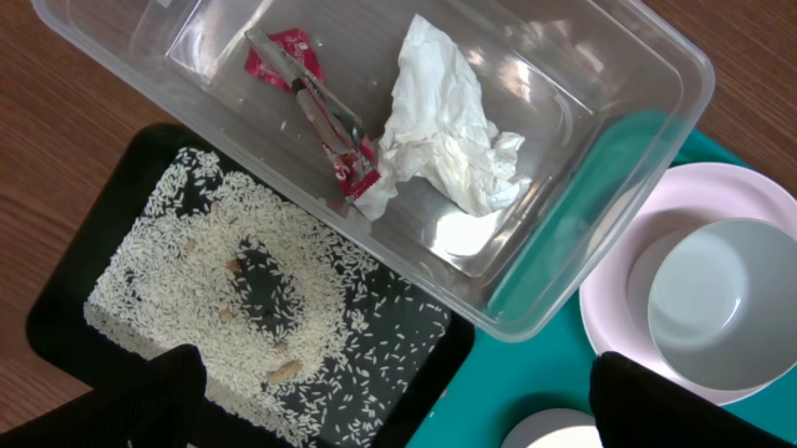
Along the gripper's forward direction, how far do the fingertips have left to the white napkin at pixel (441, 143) (cm)?

19.0 centimeters.

Along the gripper's forward direction, how far do the fingertips have left to the pale pink plate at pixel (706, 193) (cm)?

21.6 centimeters.

Along the gripper's forward direction, how far do the fingertips have left to the black tray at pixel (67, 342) (cm)?

16.8 centimeters.

How much should the claw move across and up or down to aim at the white napkin (cm)?

I'd say 2.7 centimeters right and 0.4 centimeters up.

Align with the pale pink plate: left or right?

Right.

